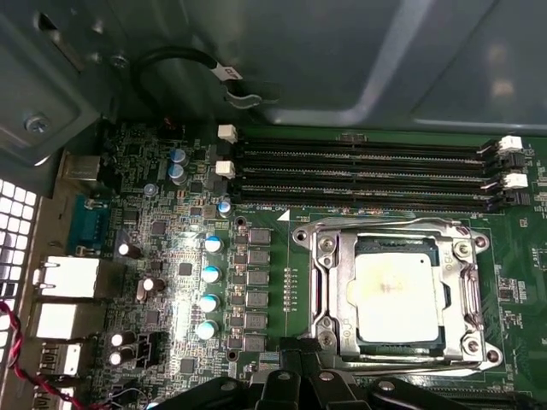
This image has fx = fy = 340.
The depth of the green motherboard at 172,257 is 175 mm.
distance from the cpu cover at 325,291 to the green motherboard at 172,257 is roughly 80 mm
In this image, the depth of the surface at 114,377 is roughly 161 mm.
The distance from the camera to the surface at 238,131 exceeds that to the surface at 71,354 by 31 mm.
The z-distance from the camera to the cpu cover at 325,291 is 165 mm.
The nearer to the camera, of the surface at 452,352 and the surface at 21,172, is the surface at 21,172.
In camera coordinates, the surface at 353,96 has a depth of 171 mm.
